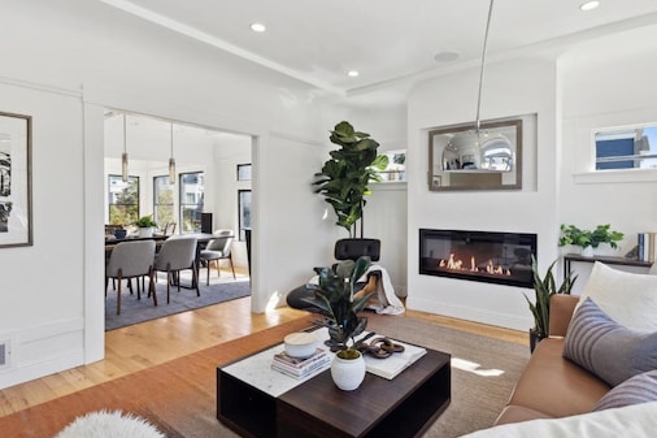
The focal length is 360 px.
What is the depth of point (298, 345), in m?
2.051
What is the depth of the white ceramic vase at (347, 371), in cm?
181.0
